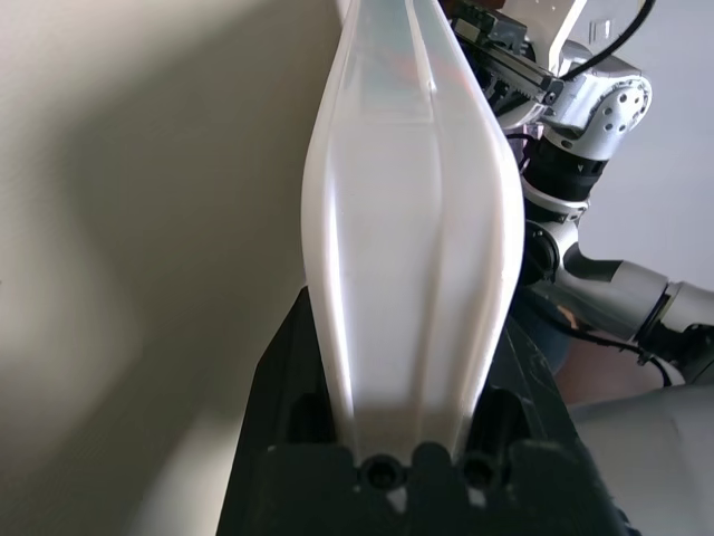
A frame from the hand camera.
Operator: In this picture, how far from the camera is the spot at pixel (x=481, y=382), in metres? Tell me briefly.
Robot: From where the picture was taken, the spot at pixel (x=481, y=382) is about 0.075m away.
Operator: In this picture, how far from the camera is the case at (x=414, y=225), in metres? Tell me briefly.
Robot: From where the picture was taken, the case at (x=414, y=225) is about 0.071m away.
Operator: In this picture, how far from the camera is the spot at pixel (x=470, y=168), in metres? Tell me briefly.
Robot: From where the picture was taken, the spot at pixel (x=470, y=168) is about 0.072m away.
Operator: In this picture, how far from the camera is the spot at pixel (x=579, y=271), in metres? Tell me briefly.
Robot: From where the picture was taken, the spot at pixel (x=579, y=271) is about 0.453m away.
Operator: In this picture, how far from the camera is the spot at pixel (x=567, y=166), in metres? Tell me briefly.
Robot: From where the picture was taken, the spot at pixel (x=567, y=166) is about 0.437m away.
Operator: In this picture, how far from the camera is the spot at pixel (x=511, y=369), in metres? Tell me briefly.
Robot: From where the picture was taken, the spot at pixel (x=511, y=369) is about 0.081m away.
